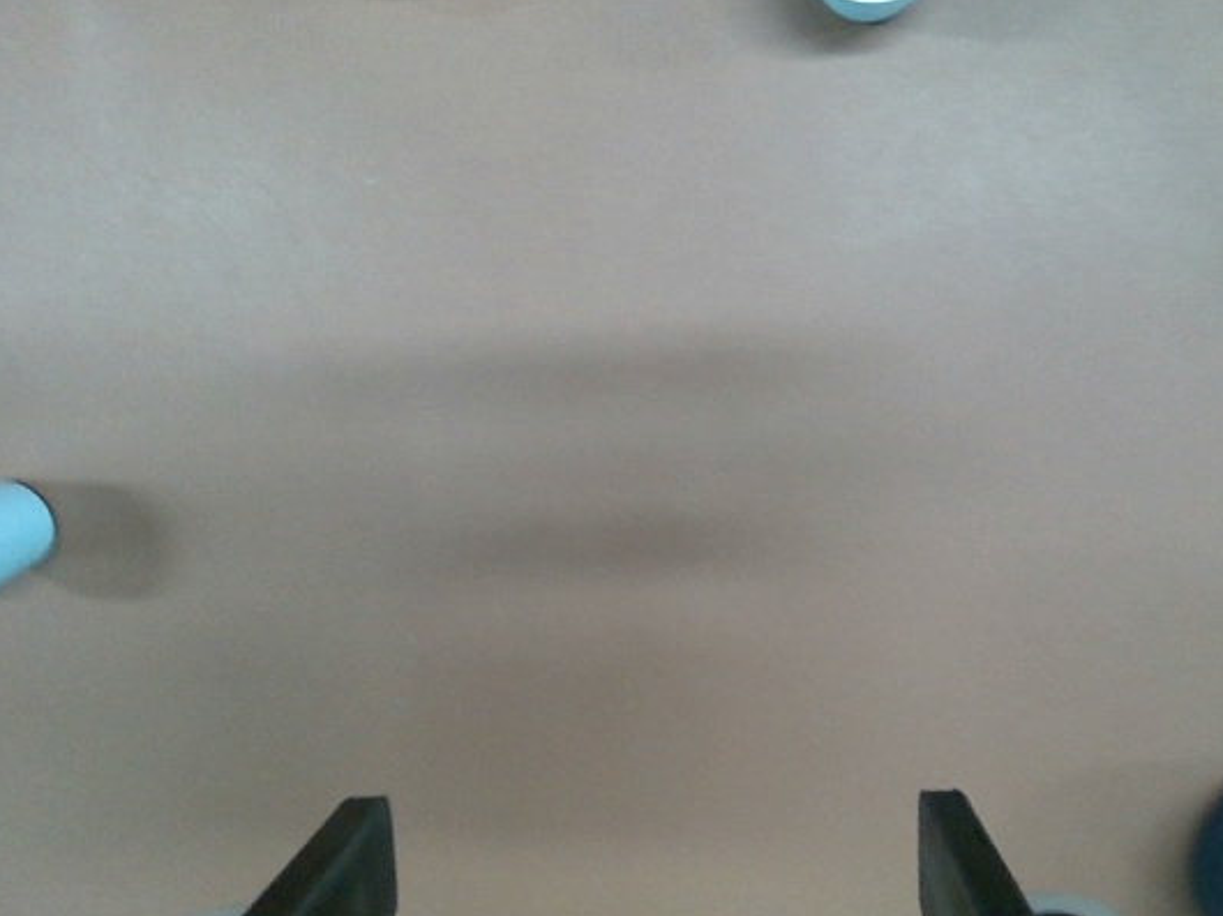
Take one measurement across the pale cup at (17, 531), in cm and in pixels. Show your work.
Physical size: about 6.3 cm
Edge pixels: (17, 481), (17, 580)
Apparent size = 580 - 481 = 99 px
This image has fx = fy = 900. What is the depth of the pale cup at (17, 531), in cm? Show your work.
Depth = focal length * physical size / apparent size = 900 * 6.3 / 99 = 57.3 cm
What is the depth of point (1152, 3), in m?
0.43
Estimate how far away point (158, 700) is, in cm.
60.4
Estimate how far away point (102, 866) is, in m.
0.65
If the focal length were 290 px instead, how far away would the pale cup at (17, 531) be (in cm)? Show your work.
Depth = focal length * physical size / apparent size = 290 * 6.3 / 99 = 18.5 cm
